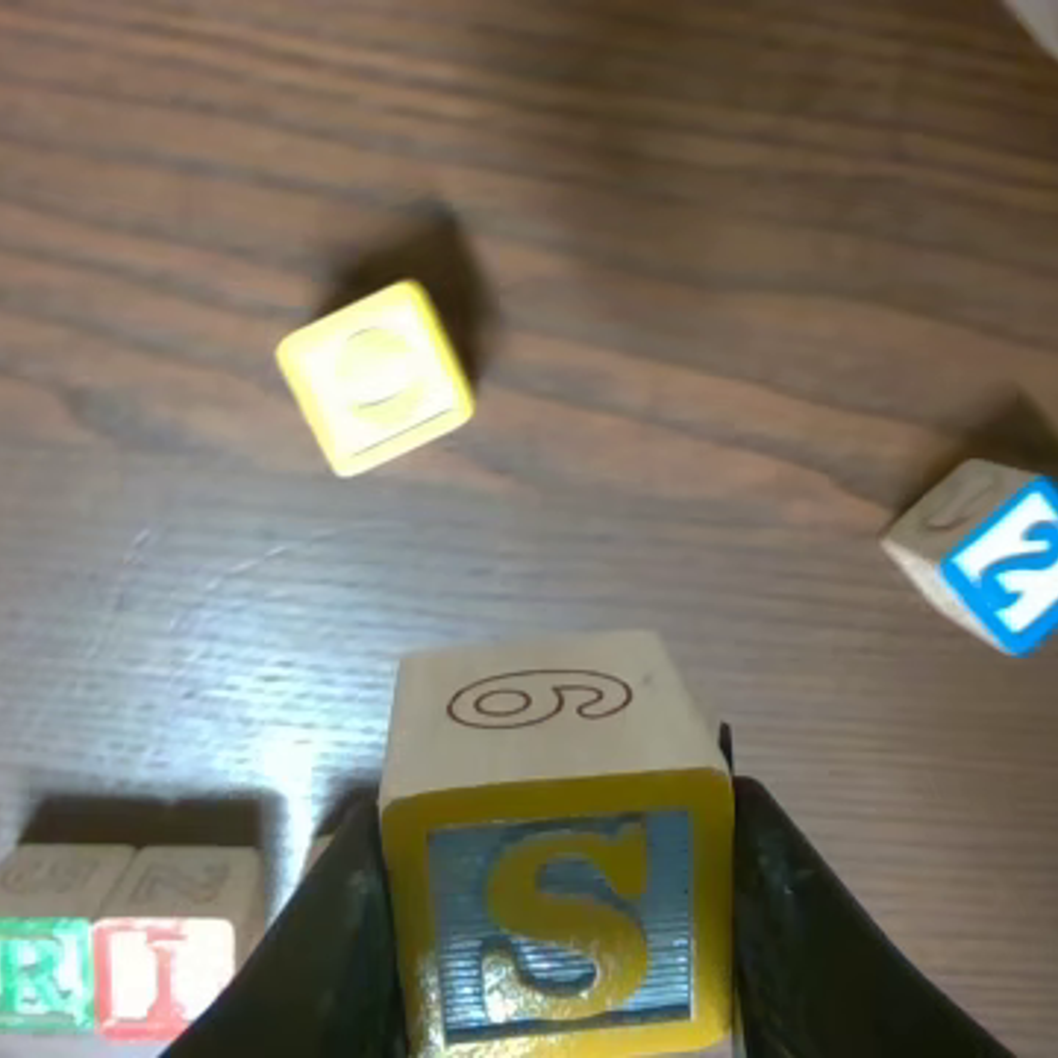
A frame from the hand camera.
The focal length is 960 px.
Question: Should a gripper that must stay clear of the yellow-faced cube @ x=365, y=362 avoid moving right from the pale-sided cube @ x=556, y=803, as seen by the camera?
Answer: No.

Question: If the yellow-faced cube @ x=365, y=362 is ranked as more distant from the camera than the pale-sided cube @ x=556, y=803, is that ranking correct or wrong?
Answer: Correct.

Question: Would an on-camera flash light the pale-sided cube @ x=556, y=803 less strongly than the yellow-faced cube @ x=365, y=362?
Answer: No.

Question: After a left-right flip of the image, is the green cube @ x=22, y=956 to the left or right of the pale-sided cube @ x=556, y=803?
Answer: Right.

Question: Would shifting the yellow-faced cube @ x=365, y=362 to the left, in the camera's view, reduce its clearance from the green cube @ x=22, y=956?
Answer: Yes.

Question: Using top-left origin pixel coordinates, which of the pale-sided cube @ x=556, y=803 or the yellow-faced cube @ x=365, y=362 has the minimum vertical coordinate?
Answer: The yellow-faced cube.

